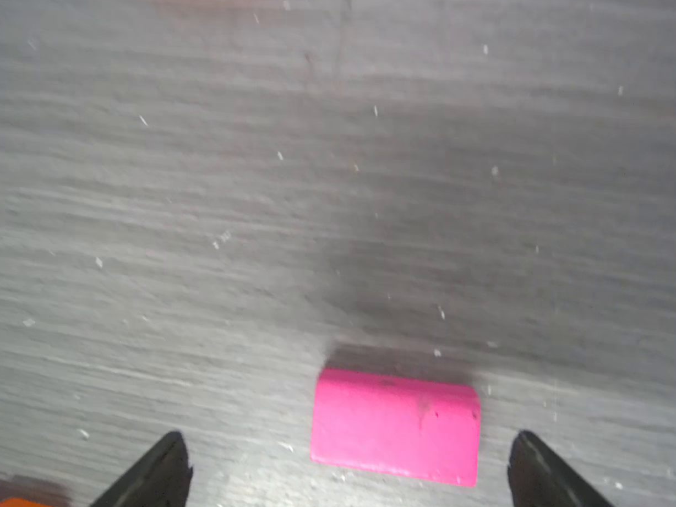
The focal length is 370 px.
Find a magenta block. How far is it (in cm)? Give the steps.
Position in the image: (395, 426)
Edge pixels: (312, 416), (479, 438)
Size in the image = √((479 - 312)² + (438 - 416)²) = 168 px
Real size ≈ 5.9 cm
Distance from the camera = focal length × real size / size in the image = 370 × 5.9 / 168 = 13.0 cm
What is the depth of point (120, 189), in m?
0.165
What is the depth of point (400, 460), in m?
0.130
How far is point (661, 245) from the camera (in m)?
0.138
